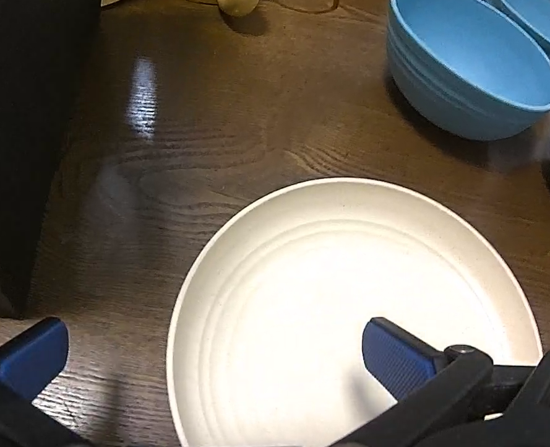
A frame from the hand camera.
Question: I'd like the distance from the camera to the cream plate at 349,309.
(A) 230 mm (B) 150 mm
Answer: A

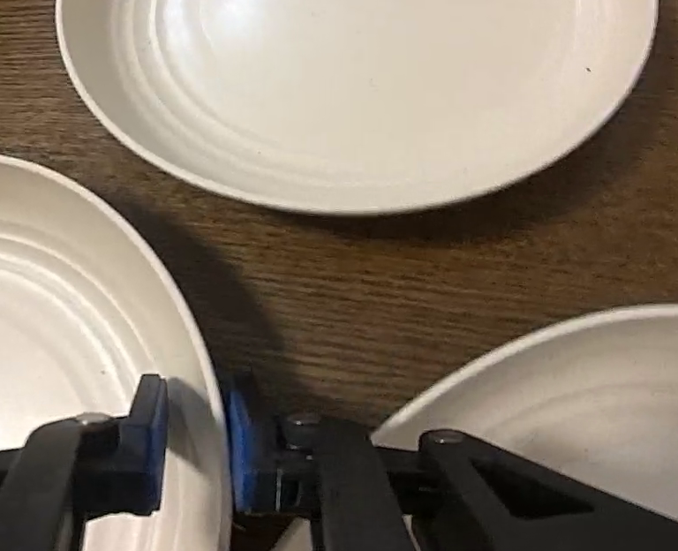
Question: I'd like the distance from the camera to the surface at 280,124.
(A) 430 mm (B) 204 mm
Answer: B

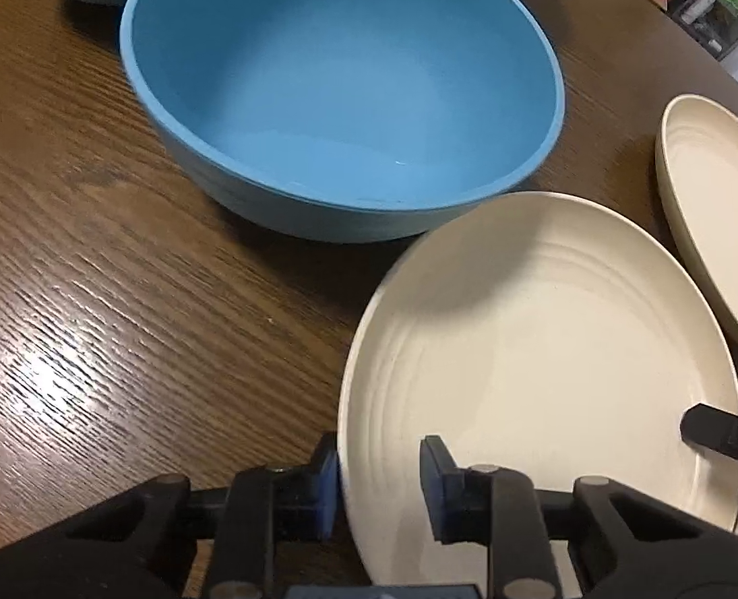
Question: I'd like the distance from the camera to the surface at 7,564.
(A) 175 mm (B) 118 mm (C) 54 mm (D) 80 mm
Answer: C

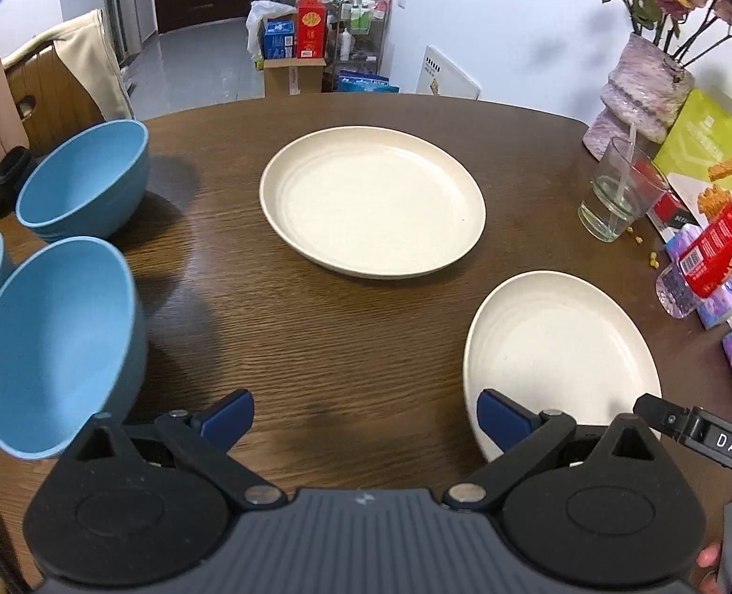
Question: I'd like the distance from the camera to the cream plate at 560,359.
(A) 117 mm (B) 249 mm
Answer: B

